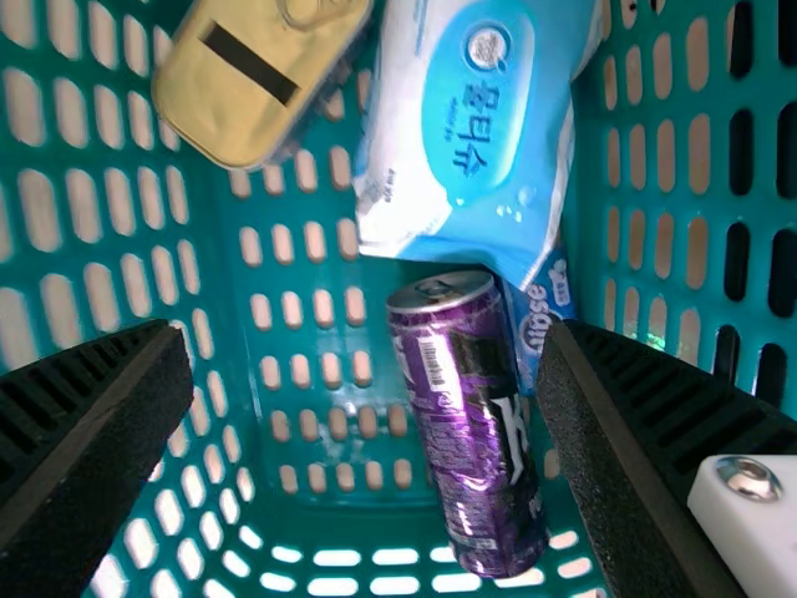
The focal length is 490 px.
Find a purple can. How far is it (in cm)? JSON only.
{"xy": [467, 424], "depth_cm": 22.3}
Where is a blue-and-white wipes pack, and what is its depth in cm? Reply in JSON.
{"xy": [480, 125], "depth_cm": 19.9}
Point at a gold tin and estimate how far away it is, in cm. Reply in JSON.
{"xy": [260, 75], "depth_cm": 19.2}
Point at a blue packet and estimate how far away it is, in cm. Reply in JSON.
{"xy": [541, 310], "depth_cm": 24.2}
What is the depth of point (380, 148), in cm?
21.0
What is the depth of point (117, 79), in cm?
18.6
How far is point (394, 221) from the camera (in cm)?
21.7
